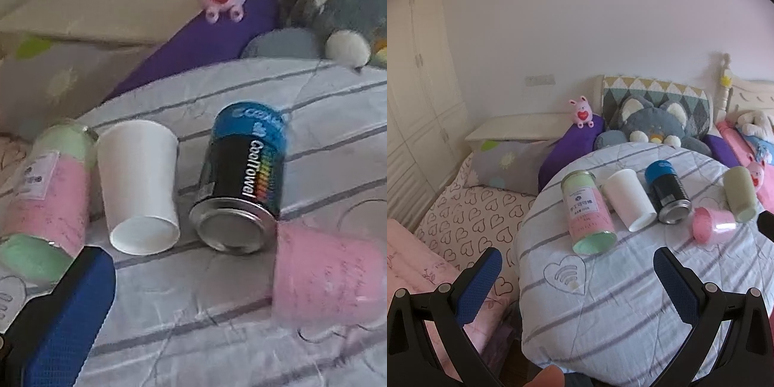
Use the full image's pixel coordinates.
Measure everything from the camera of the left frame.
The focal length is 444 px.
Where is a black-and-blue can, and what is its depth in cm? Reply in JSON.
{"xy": [241, 182], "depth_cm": 29.6}
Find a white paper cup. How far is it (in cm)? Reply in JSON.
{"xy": [137, 186], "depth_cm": 30.6}
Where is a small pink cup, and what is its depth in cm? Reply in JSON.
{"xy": [329, 279], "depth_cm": 23.9}
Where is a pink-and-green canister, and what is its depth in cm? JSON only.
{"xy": [49, 203], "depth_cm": 29.0}
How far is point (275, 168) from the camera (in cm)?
32.5
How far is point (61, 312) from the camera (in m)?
0.084
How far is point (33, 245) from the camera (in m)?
0.275
